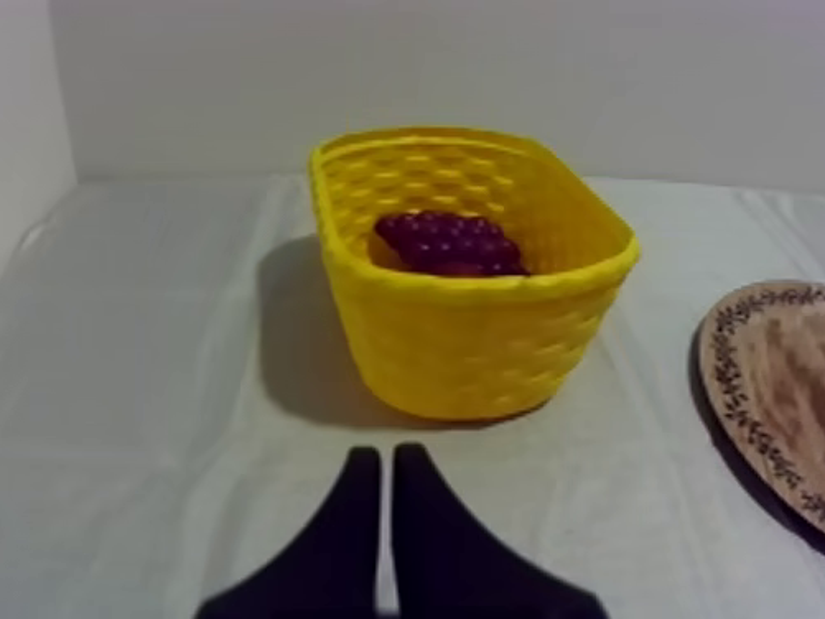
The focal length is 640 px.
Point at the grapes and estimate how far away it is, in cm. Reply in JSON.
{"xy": [448, 244], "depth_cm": 49.1}
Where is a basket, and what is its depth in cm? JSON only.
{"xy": [478, 338], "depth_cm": 34.9}
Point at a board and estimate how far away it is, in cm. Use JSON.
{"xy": [807, 412], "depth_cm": 38.4}
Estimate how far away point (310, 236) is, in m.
0.591
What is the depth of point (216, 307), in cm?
50.8
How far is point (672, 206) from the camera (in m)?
0.652
